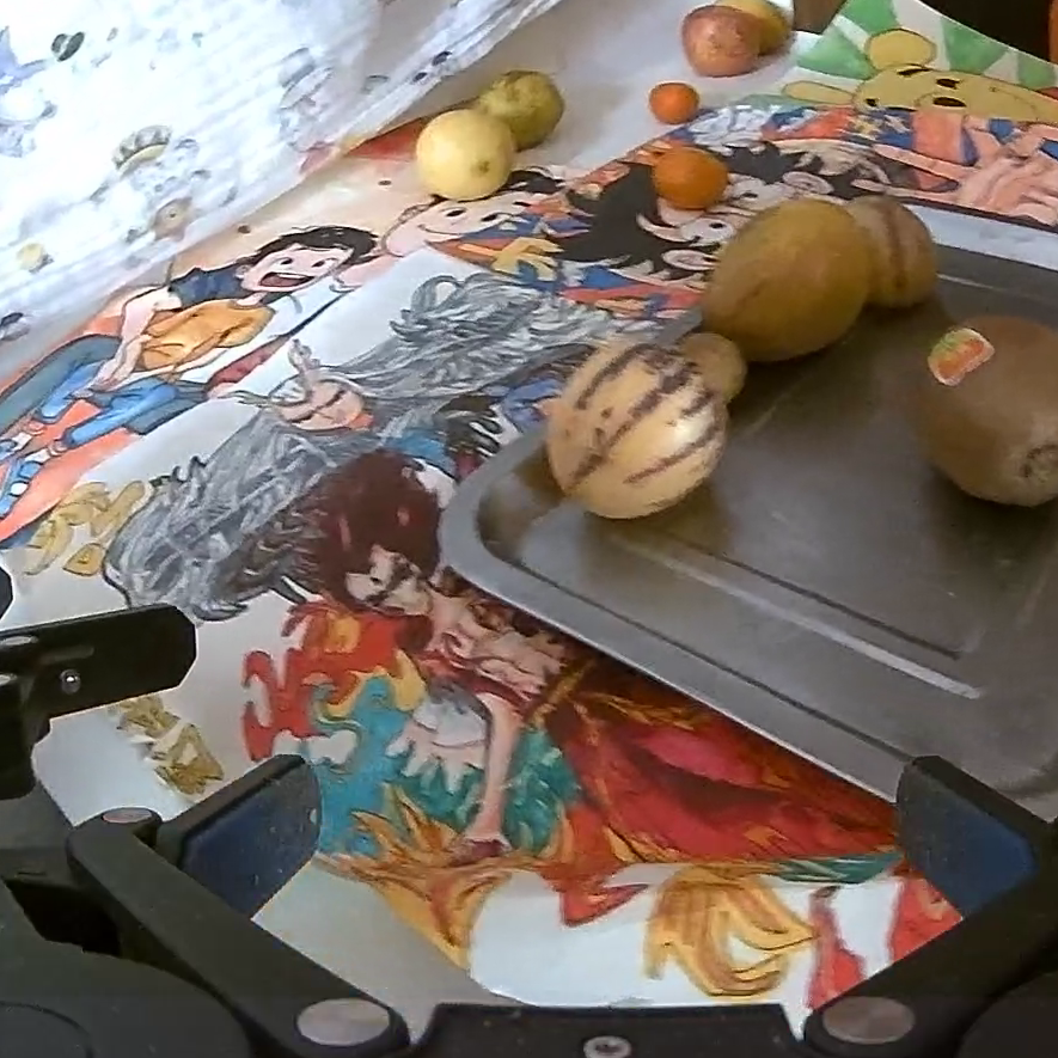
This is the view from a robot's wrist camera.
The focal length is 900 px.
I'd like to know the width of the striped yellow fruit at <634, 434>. 5.1 centimetres wide.
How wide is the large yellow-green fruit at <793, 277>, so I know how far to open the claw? Close to 5.3 centimetres.
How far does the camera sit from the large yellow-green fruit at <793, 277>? I'd say 29.3 centimetres.
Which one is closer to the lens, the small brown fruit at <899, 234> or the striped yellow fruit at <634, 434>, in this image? The striped yellow fruit is in front.
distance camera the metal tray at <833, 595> Looks like 23.6 centimetres.
